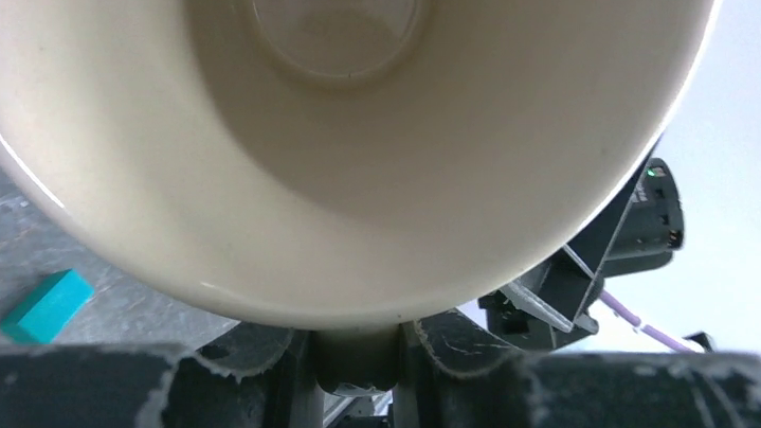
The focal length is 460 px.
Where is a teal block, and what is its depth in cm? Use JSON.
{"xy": [34, 322], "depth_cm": 29.4}
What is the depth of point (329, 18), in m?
0.151
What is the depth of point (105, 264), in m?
0.376
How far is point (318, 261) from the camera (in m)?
0.084
